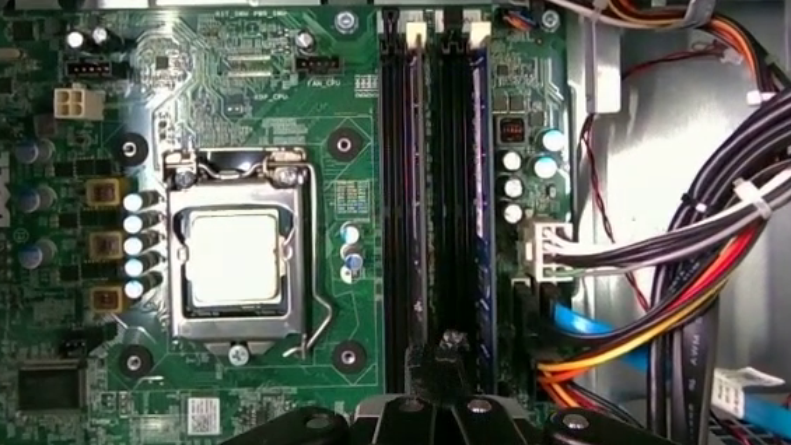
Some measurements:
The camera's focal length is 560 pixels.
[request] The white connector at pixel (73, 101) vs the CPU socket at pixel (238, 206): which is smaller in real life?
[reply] The white connector
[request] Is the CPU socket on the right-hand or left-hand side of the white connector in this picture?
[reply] Right
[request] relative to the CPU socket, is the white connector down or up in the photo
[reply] Up
